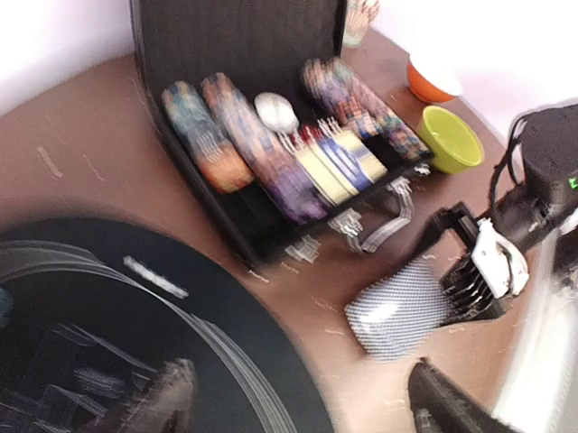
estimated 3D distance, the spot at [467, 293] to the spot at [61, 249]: 0.305 m
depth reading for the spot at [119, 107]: 0.283 m
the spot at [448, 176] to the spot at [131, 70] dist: 0.474 m
